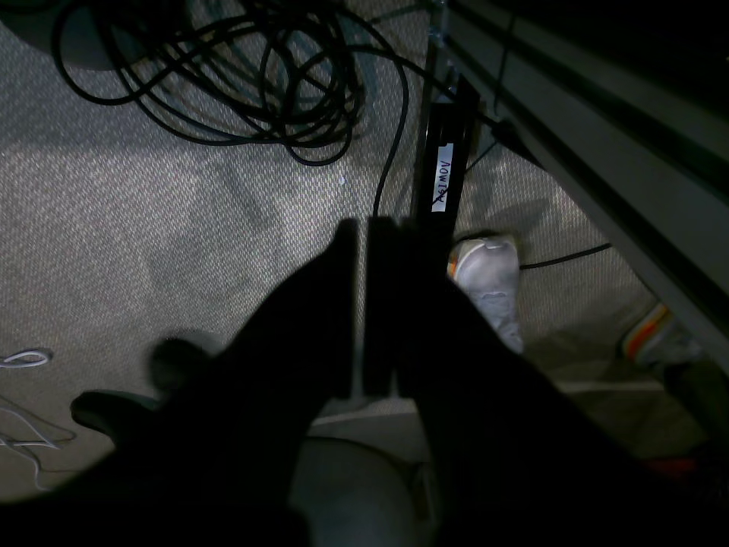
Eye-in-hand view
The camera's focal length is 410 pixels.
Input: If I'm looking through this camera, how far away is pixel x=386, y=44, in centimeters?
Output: 55.9 cm
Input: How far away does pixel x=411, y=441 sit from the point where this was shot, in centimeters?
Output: 126.0 cm
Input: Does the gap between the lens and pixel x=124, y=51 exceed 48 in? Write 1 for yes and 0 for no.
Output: 0
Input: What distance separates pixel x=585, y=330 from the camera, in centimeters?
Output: 91.8 cm
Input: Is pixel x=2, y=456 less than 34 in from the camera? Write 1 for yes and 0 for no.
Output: 0
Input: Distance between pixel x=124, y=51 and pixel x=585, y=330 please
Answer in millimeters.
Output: 988 mm
